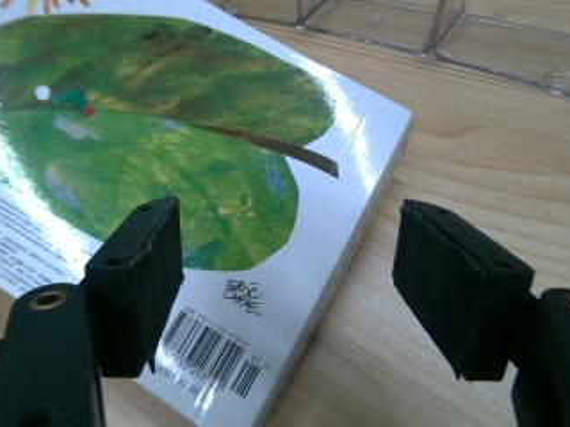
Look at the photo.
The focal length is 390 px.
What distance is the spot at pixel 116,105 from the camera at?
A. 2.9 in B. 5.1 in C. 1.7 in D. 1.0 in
B. 5.1 in
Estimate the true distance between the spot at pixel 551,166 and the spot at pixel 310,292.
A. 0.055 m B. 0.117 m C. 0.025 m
B. 0.117 m
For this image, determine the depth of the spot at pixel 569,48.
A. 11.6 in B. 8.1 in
B. 8.1 in
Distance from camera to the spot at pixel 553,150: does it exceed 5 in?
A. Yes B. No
A. Yes
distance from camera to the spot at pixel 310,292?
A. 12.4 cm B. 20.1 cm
A. 12.4 cm
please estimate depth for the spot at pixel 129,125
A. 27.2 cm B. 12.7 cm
B. 12.7 cm
